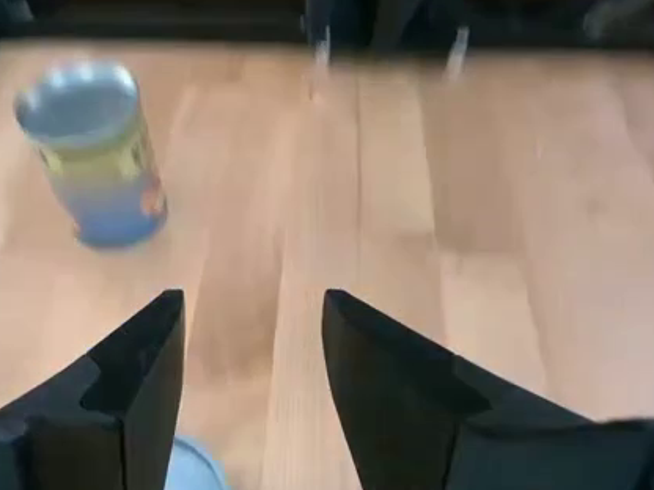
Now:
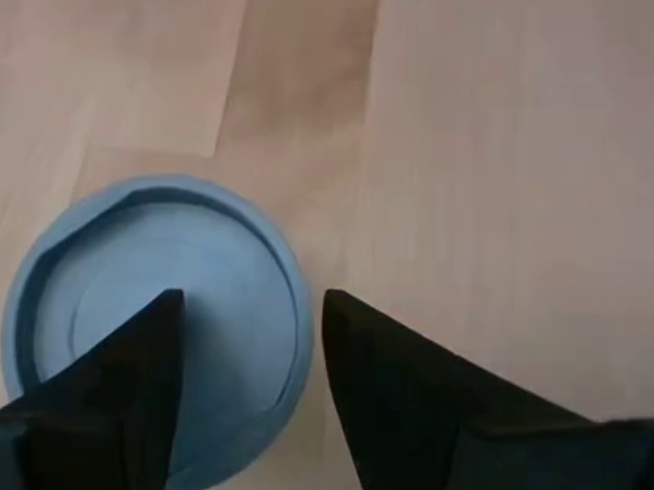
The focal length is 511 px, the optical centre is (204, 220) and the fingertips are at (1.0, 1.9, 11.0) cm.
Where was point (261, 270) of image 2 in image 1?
[206, 486]
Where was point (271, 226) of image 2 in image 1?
[213, 455]
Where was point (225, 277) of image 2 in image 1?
out of view
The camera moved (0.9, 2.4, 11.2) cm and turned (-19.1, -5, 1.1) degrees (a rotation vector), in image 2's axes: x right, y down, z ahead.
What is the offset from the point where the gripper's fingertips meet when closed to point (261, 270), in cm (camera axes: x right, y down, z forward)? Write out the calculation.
Same point in image 1: (206, 486)
Lens distortion: small, but the parallax is too slight for a reliable depth
Estimated depth ≈ 10.8 cm
Right of the camera = (x − centre x) × depth ÷ focal length = (261 − 204) × 10.8 ÷ 511 = 1.2 cm
Down from the camera = (y − centre y) × depth ÷ focal length = (270 − 220) × 10.8 ÷ 511 = 1.1 cm
From the fingertips = (right, down, depth) − fingertips = (1.2, 1.1, 10.8) − (1.0, 1.9, 11.0) = (0.2, -0.8, -0.2) cm
Between the fingers? yes
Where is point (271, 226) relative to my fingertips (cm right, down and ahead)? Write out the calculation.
Same point in image 1: (213, 455)
Lens distortion: too large to triangulate
Estimated depth ≈ 10.5 cm
Right of the camera = (x − centre x) × depth ÷ focal length = (271 − 204) × 10.5 ÷ 511 = 1.4 cm
Down from the camera = (y − centre y) × depth ÷ focal length = (226 − 220) × 10.5 ÷ 511 = 0.1 cm
From the fingertips = (right, down, depth) − fingertips = (1.4, 0.1, 10.5) − (1.0, 1.9, 11.0) = (0.4, -1.8, -0.5) cm
Between the fingers? no
